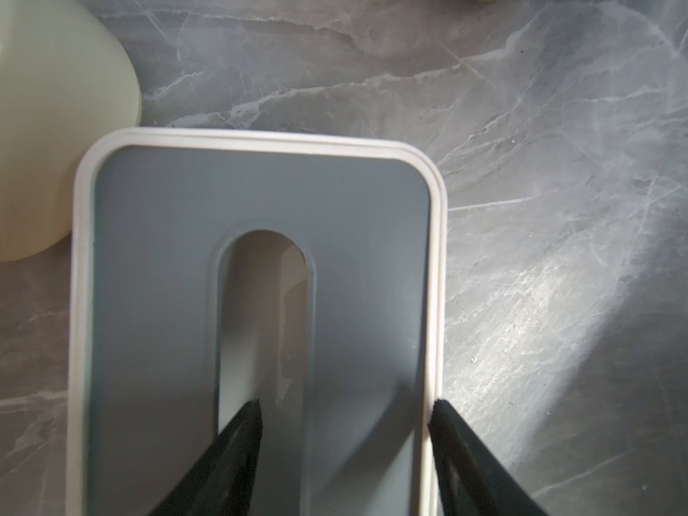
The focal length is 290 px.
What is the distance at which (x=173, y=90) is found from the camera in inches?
6.07

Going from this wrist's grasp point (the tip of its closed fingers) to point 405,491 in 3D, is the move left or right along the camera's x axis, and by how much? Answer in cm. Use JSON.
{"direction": "right", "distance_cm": 2.0}

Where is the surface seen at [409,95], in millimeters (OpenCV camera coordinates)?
(36, -83, 157)

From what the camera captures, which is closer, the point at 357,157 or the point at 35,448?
the point at 357,157

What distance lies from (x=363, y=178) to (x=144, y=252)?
0.250 ft

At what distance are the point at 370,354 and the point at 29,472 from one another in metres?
0.20

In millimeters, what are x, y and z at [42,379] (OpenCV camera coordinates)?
(-159, 60, 156)

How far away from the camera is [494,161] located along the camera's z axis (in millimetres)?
158

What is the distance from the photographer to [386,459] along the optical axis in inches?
3.95

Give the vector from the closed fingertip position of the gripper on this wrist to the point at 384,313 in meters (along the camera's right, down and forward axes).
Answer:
(0.012, -0.031, 0.003)

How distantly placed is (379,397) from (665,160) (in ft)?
0.67

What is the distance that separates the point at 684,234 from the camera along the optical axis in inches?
6.36

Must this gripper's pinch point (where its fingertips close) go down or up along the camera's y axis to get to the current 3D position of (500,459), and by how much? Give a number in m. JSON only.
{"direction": "down", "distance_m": 0.057}

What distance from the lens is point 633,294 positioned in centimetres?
16.2

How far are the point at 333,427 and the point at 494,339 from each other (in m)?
0.11

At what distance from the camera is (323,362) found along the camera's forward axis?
9.9cm

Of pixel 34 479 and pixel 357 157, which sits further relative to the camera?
pixel 34 479

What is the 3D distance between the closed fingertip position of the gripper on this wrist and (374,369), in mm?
16

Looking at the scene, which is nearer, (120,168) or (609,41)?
(120,168)

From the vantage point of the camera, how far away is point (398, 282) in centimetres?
9.9

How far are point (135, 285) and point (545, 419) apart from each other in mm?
208

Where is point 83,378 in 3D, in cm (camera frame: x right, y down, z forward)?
(-8.5, 3.7, 9.7)

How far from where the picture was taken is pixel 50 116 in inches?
4.16

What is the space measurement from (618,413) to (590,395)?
1.9 cm

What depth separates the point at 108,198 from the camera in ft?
0.32
